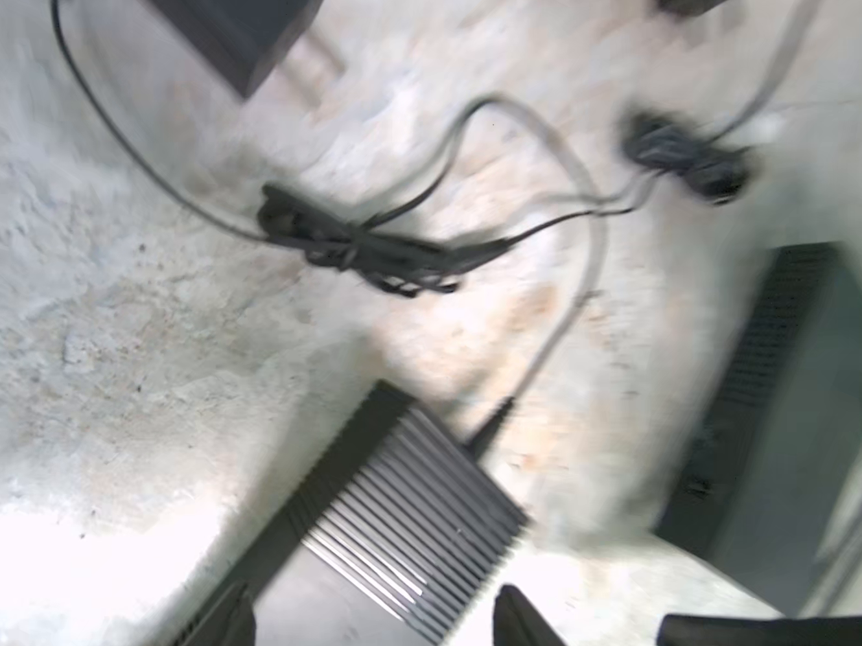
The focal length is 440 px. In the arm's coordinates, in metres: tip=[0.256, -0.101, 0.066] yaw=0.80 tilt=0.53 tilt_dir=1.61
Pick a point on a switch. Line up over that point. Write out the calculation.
Switch: pixel (366, 562)
Going straight down, the gripper lands at: (328, 541)
Gap right in the picture ~ 0.012 m
Gap up in the picture ~ -0.008 m
Picture right, in the arm's axes = (cos(yaw), sin(yaw)) = (cos(0.80), sin(0.80)) = (0.697, 0.717)
Picture up, in the arm's axes = (-sin(yaw), cos(yaw)) = (-0.717, 0.697)
Move = gap right * picture right + gap up * picture up = 0.012 * (0.697, 0.717) + (-0.008) * (-0.717, 0.697) = (0.014, 0.003) m
Target = tip + move = (0.256, -0.101) + (0.014, 0.003) = (0.270, -0.098) m
Distance to move = sqrt(0.014**2 + 0.003**2) = 0.014 m
Already lined up (within 0.02 m)? 0.014 < 0.02, so yes
